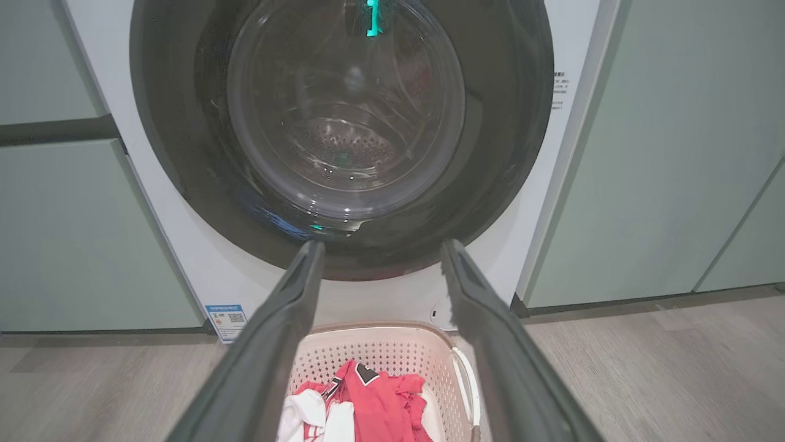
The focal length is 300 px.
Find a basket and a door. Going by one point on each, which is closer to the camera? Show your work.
Basket: pixel (380, 346), depth ≈ 55.2 cm
Door: pixel (183, 154), depth ≈ 37.7 cm
Compare the depths: 37.7 < 55.2
Closer: door
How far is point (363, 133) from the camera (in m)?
0.439
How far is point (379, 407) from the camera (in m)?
0.463
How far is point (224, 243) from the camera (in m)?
0.493
